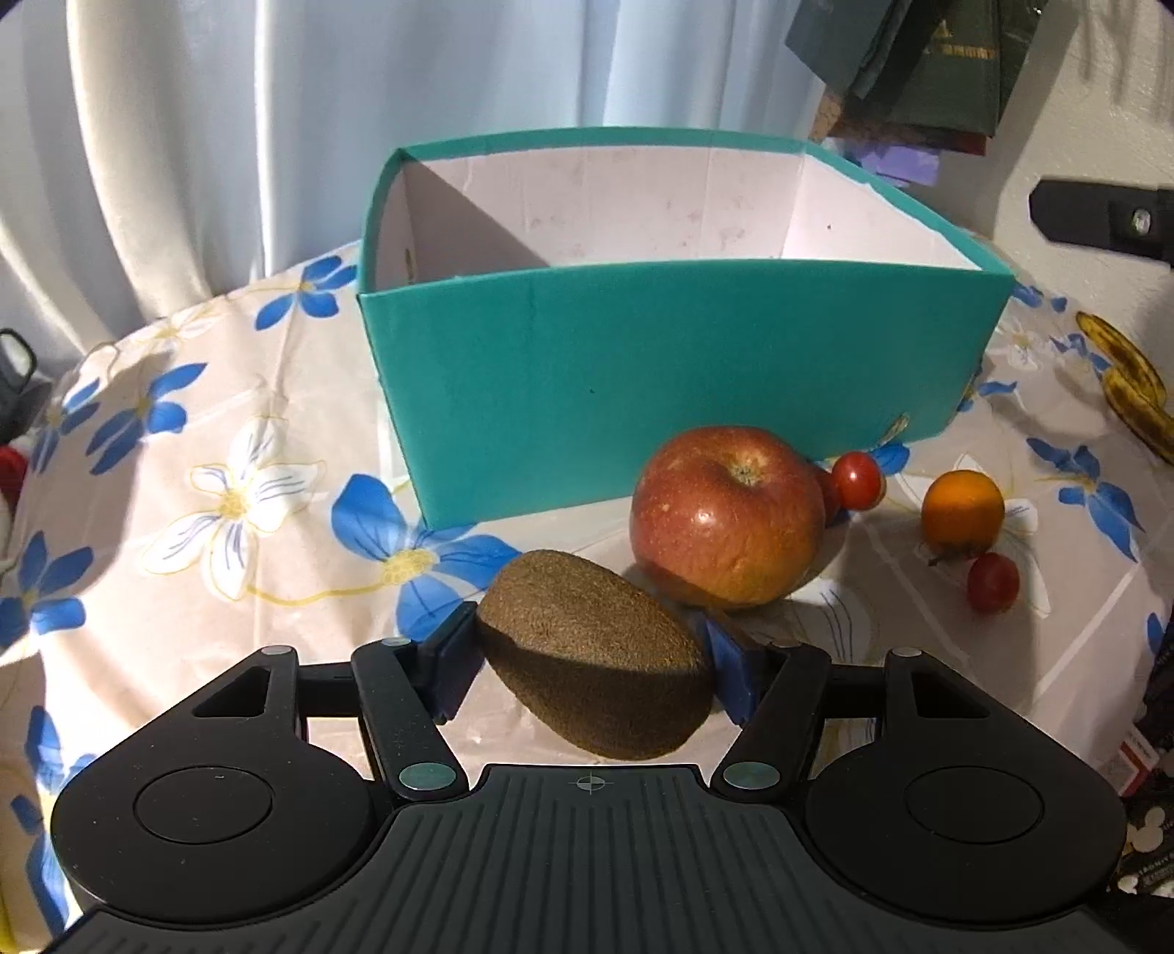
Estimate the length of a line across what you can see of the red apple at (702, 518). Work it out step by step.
Actual size ≈ 6.6 cm
Endpoints: (629, 518), (826, 518)
Size in pixels = 826 − 629 = 197 px
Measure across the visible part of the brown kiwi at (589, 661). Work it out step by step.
Actual size ≈ 4.0 cm
Endpoints: (540, 721), (646, 594)
Size in pixels = √((646 − 540)² + (721 − 594)²) = 165 px
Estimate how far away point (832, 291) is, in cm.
17.1
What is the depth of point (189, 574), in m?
0.199
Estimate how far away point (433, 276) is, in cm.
33.9
